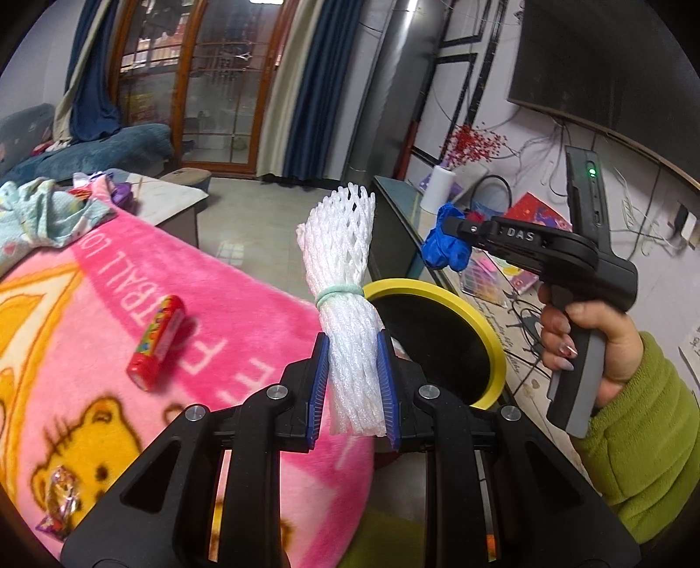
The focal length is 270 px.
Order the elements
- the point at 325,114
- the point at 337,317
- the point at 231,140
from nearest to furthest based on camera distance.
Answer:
the point at 337,317, the point at 325,114, the point at 231,140

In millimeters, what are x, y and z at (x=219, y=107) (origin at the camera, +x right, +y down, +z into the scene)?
(-1136, -1488, 1801)

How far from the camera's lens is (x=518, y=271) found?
2.475 feet

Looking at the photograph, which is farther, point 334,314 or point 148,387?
point 148,387

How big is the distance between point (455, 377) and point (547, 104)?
94.6 centimetres

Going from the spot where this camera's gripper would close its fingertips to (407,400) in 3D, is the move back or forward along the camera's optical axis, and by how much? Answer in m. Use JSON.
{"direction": "back", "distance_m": 0.054}

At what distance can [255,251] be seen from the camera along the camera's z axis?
131.8 cm

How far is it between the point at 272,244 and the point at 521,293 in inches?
47.03

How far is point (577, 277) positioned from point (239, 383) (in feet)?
0.915

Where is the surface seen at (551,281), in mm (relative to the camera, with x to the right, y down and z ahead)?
(156, 2, 166)

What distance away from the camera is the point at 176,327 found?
21.1 centimetres

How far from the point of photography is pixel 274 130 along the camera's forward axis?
1763mm

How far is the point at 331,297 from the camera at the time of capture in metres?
0.126

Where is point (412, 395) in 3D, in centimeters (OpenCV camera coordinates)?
(2.0, 3.8, 8.0)

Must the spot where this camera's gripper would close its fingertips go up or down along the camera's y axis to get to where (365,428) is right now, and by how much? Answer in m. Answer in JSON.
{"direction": "down", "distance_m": 0.027}

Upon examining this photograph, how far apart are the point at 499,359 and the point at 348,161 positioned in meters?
1.758

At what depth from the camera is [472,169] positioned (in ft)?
3.623

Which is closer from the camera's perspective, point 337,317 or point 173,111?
point 337,317

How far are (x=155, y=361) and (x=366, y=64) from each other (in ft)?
7.366

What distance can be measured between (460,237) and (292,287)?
1013mm

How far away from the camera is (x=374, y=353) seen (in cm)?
11.3

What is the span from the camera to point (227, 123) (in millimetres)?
1910

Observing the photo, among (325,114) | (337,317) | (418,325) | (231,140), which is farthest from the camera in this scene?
(231,140)

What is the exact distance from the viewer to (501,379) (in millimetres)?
337

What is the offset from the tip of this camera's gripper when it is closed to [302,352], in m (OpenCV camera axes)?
(-0.046, 0.038, 0.122)

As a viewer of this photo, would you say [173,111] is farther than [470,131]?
Yes

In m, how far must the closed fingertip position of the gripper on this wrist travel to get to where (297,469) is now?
0.120
